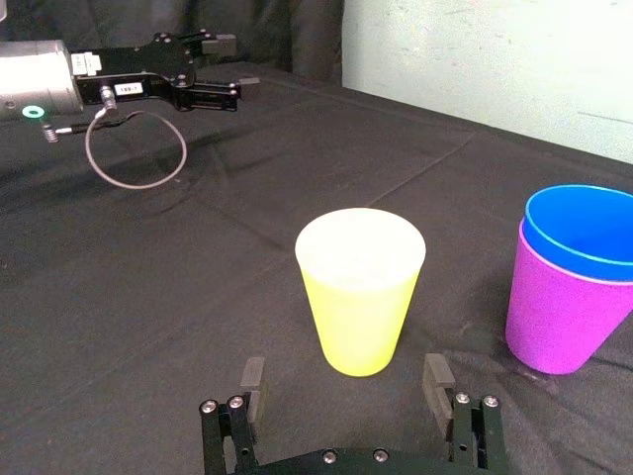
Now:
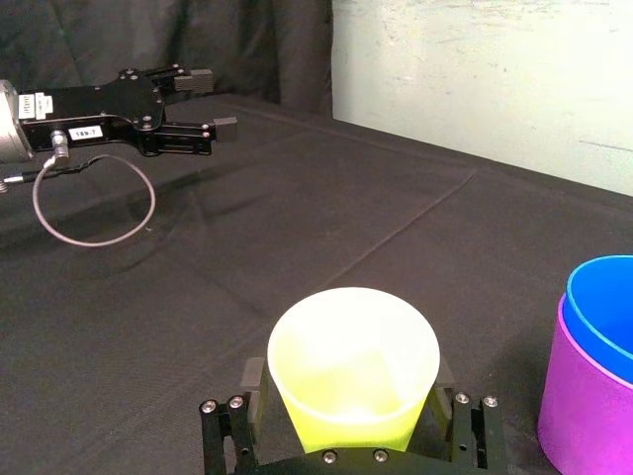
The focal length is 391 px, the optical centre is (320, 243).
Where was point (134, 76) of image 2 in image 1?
[167, 39]
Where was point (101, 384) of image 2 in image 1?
[149, 297]
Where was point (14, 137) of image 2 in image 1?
[70, 90]
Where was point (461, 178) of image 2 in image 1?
[460, 141]
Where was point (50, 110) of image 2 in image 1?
[99, 67]
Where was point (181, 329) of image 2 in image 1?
[213, 258]
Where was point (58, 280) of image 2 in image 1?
[102, 220]
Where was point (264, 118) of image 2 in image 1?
[277, 85]
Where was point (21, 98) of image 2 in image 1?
[73, 57]
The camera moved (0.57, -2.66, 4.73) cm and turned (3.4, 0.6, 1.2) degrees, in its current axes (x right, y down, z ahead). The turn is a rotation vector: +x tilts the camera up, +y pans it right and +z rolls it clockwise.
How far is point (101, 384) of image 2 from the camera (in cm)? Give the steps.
In image 1: (149, 297)
Lens distortion: small
Without the rotation = (149, 297) rotated by (-3.4, -0.6, -1.2) degrees = (144, 325)
Shift in y = 325 − 384 = -59 px
Pixels from centre = 325 − 243 = 82 px
Depth = (focal length × move down − pixels from centre × move ahead) ÷ shift = (391 × (-2.66) − 82 × 4.73) ÷ (-59) = (-1040.06 − 387.86) ÷ (-59) = -1427.92 ÷ (-59) = 24.2 cm
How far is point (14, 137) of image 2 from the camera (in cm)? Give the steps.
In image 1: (70, 90)
Lens distortion: small
Without the rotation = (70, 90) rotated by (-3.4, -0.6, -1.2) degrees = (67, 120)
Shift in x = 67 − 14 = 53 px
Pixels from centre = 67 − 320 = -253 px
Depth = (focal length × move right − pixels from centre × move ahead) ÷ shift = (391 × 0.57 − (-253) × 4.73) ÷ 53 = (222.87 − (-1196.69)) ÷ 53 = 1419.56 ÷ 53 = 26.8 cm
